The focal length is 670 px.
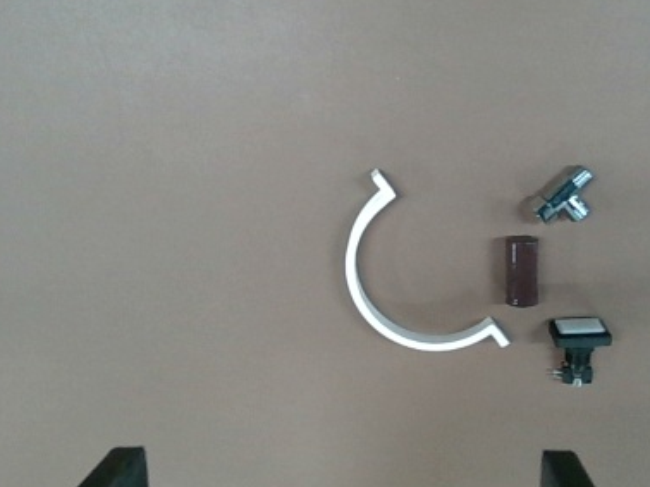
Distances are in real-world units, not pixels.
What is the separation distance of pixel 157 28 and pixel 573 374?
19.30 inches

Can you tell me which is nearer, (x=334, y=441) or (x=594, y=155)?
(x=594, y=155)

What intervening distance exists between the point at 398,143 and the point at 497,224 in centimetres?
11.8

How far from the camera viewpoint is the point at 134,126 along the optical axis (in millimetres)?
617

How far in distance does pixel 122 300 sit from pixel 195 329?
0.242ft

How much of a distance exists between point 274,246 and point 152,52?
20.3 cm

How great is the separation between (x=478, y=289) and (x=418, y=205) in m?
0.098

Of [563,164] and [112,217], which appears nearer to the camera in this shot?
[563,164]

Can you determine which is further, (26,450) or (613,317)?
(26,450)

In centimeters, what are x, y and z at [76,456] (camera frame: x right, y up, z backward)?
(-25.0, -21.6, -69.9)

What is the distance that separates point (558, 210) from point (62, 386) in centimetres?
50.5

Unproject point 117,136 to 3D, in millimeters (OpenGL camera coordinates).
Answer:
(-186, 97, -621)

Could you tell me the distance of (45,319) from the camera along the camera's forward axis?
66.8cm

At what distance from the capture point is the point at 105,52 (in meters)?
0.604

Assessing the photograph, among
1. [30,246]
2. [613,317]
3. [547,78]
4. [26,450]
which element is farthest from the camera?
[26,450]

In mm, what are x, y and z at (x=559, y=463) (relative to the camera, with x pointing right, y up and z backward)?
(52, -49, -144)

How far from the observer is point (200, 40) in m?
0.593

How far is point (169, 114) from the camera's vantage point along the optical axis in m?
0.611

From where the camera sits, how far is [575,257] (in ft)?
1.968

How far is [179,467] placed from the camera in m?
0.690

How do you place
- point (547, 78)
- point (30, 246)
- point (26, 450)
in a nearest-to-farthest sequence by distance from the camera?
point (547, 78)
point (30, 246)
point (26, 450)

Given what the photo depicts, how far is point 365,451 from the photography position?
2.184 feet

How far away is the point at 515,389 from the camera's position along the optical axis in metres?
0.635
